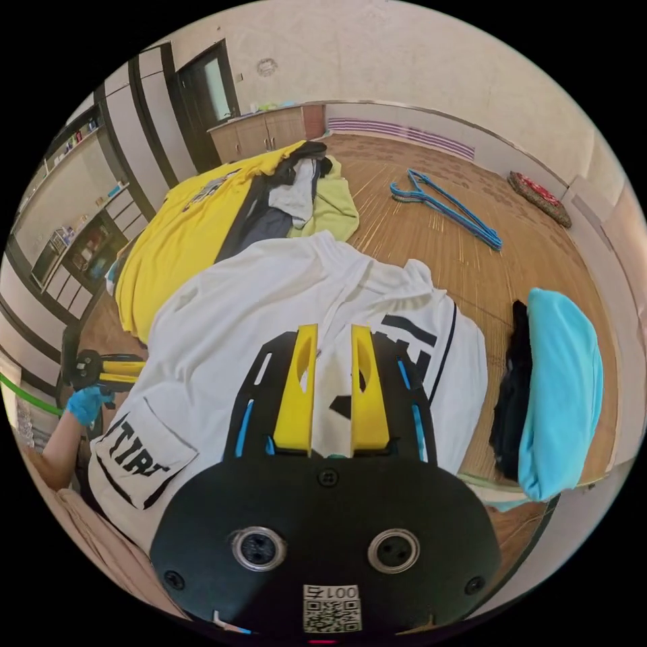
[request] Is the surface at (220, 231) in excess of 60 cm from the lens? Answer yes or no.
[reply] no
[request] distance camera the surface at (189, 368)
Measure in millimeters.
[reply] roughly 233 mm
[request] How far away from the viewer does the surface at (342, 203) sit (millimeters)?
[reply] roughly 396 mm
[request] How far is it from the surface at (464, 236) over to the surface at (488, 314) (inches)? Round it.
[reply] roughly 10 in
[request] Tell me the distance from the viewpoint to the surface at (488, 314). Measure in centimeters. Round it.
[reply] roughly 28 cm
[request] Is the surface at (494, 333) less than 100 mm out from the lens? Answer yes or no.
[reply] no
